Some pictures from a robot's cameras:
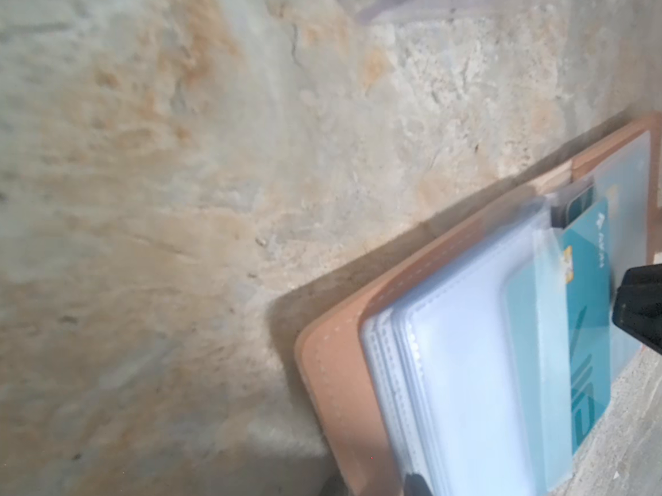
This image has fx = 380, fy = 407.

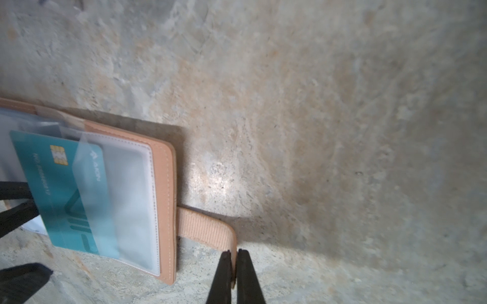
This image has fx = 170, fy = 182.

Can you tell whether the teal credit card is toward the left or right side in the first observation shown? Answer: Right
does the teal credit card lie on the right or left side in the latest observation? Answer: Left
